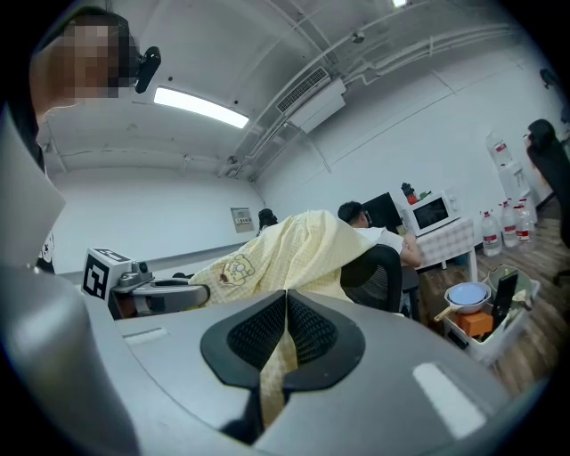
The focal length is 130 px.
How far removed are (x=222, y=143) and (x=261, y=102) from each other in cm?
105.1

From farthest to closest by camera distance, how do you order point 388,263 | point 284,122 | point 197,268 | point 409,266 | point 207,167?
point 207,167 → point 284,122 → point 197,268 → point 409,266 → point 388,263

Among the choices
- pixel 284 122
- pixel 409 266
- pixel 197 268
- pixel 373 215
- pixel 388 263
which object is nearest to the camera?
pixel 388 263

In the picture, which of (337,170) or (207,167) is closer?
(337,170)

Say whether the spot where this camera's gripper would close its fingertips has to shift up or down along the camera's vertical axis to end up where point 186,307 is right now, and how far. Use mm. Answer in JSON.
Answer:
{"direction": "down", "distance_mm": 58}

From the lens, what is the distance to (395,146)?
4.921 ft

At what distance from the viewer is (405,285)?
44.0 cm

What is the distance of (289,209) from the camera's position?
2.869 meters

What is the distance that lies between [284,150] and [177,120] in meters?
2.124

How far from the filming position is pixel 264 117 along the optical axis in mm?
2108

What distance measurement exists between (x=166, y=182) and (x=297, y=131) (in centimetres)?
264.5

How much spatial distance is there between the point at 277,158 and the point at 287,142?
45.0 cm

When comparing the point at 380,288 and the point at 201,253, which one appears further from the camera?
the point at 201,253

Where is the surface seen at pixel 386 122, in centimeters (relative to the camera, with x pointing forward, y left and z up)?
(149.8, -154.8, 155.7)

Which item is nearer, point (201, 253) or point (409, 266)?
point (409, 266)

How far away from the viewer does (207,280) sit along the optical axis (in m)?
0.177

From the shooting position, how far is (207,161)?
84.99 inches

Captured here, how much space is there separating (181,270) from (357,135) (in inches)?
139.08

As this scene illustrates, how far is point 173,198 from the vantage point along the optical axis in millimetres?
1880

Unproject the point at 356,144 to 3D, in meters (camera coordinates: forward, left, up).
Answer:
(1.872, -1.138, 1.278)

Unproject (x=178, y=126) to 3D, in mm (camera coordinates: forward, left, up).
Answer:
(1513, 1729, 1531)

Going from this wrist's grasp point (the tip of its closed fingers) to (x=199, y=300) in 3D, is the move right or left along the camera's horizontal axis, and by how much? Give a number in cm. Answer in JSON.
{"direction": "left", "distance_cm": 11.0}

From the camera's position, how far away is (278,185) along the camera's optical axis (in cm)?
301.5

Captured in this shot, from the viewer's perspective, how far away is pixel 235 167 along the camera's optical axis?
2775 millimetres

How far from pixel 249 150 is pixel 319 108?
62.71 inches

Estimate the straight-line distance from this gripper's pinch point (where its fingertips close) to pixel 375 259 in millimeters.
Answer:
247

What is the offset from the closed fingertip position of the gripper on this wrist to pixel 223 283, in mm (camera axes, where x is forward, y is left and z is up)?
(71, 87, -37)
